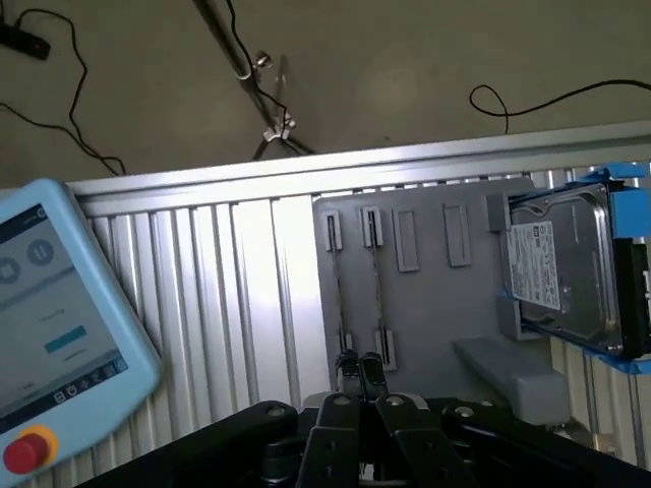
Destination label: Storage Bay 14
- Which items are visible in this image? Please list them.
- Hard drive, touchscreen controller, grey fixture, black gripper, metal table, cables
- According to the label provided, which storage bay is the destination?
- The destination is Storage Bay 14.
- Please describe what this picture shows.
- A black gripper is positioned over a grey slotted fixture on a ribbed metal table, with a hard drive on the right and a light blue touchscreen controller on the left.
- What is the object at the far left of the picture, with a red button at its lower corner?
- A touchscreen control pendant
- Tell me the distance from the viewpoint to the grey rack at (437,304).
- 36.5 cm
